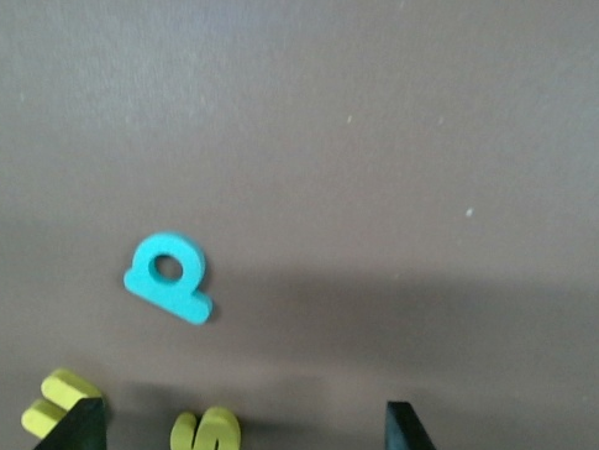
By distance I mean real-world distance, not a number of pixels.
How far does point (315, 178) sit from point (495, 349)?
0.091 m

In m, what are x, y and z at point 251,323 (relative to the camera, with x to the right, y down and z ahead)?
(-0.018, 0.036, 0.172)

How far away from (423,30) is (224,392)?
14.6cm

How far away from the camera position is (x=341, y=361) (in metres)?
0.174

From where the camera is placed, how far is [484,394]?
0.582 feet

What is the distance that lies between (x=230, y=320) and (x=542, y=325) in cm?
11.4

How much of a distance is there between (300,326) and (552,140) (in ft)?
0.362

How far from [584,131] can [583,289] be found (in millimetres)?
56

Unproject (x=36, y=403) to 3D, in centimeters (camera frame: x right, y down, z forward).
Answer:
(-9.6, 6.5, 16.8)

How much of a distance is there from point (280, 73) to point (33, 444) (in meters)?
0.165

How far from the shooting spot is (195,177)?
0.167 metres

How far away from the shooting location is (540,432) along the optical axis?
179mm

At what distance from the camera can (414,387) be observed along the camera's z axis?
0.578 ft

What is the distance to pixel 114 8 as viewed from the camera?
0.531 feet

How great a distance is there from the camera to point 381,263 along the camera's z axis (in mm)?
172

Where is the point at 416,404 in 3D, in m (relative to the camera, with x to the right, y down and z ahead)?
(0.043, 0.067, 0.177)

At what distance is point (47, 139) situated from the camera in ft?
0.539

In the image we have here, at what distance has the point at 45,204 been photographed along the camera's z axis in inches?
6.54
